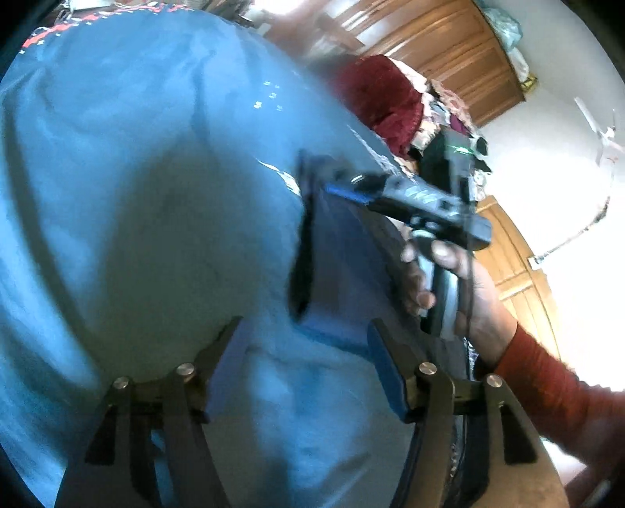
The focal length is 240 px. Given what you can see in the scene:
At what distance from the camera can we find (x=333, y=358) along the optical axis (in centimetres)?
16.3

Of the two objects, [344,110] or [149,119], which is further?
[344,110]

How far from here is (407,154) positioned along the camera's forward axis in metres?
1.504

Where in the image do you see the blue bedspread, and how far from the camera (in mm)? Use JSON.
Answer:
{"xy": [136, 195], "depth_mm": 110}

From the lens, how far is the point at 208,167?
0.532ft

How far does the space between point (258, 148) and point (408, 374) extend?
0.804 ft

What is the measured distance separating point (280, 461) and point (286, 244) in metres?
0.155

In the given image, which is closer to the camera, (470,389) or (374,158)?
(470,389)

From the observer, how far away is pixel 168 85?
15.4 cm

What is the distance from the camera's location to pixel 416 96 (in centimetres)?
116.1

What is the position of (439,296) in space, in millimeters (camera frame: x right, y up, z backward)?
(123, -35, -205)

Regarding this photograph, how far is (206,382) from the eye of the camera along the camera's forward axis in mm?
67

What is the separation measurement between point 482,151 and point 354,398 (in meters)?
2.251

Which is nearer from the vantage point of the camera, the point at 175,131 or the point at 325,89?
the point at 175,131

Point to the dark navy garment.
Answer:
(340, 254)

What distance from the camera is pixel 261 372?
0.121 metres

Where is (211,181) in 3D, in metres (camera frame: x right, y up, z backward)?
(-0.074, 0.058, -0.160)

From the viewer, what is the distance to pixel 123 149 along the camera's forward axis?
11.1 cm

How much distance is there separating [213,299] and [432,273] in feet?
0.629
